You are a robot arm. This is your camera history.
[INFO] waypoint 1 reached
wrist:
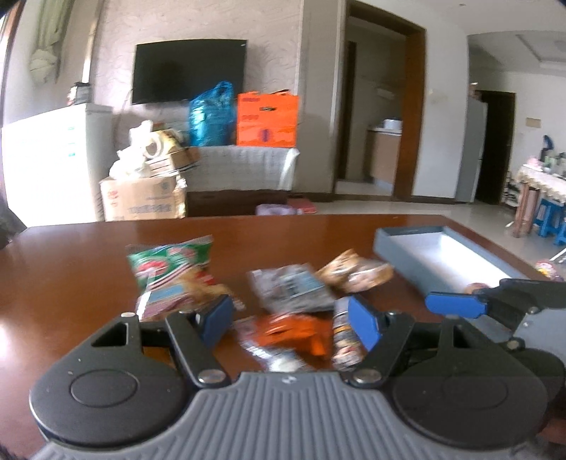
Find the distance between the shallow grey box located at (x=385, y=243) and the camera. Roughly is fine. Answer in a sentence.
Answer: In this image, the depth of the shallow grey box located at (x=385, y=243) is roughly 40 centimetres.
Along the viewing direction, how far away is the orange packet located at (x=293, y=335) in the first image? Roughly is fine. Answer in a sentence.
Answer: The z-distance from the camera to the orange packet located at (x=293, y=335) in the first image is 22 centimetres.
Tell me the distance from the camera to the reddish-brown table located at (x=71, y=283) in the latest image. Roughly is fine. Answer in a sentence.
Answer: The reddish-brown table located at (x=71, y=283) in the latest image lies at roughly 28 centimetres from the camera.
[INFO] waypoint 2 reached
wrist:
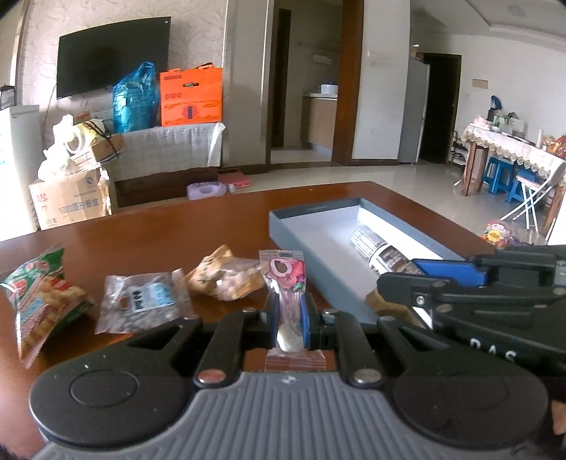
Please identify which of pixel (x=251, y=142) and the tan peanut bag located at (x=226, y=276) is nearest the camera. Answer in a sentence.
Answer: Between pixel (x=251, y=142) and the tan peanut bag located at (x=226, y=276), the one more in the foreground is the tan peanut bag located at (x=226, y=276).
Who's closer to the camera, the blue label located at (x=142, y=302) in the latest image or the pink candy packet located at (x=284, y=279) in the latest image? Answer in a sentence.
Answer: When the blue label located at (x=142, y=302) in the latest image and the pink candy packet located at (x=284, y=279) in the latest image are compared by distance to the camera, the closer is the pink candy packet.
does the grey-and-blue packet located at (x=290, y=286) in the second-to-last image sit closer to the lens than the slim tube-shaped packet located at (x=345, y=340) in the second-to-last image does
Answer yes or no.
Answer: No.
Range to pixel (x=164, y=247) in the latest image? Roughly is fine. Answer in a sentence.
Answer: The depth at pixel (x=164, y=247) in the latest image is 35 centimetres.
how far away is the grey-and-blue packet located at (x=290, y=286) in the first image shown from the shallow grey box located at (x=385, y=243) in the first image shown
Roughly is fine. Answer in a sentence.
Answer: As the crow flies, the shallow grey box located at (x=385, y=243) in the first image shown to the grey-and-blue packet located at (x=290, y=286) in the first image shown is 20 centimetres.
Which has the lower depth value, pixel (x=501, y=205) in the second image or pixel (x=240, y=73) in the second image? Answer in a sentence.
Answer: Of pixel (x=501, y=205) in the second image and pixel (x=240, y=73) in the second image, the shallower in depth is pixel (x=240, y=73) in the second image.
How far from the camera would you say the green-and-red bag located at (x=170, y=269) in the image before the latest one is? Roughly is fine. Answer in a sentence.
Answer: From where the picture was taken, the green-and-red bag located at (x=170, y=269) in the image before the latest one is about 24 centimetres away.
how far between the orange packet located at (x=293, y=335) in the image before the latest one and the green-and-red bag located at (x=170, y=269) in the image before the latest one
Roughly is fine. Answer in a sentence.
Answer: The distance separating the orange packet located at (x=293, y=335) in the image before the latest one and the green-and-red bag located at (x=170, y=269) in the image before the latest one is roughly 14 centimetres.
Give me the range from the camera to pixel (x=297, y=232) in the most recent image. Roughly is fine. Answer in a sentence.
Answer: Seen from the camera, pixel (x=297, y=232) in the most recent image lies at a depth of 39 centimetres.
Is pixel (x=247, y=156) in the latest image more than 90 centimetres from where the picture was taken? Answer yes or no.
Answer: Yes.
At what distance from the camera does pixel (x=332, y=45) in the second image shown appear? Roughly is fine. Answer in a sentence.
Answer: Pixel (x=332, y=45) in the second image shown sits 316 centimetres from the camera.
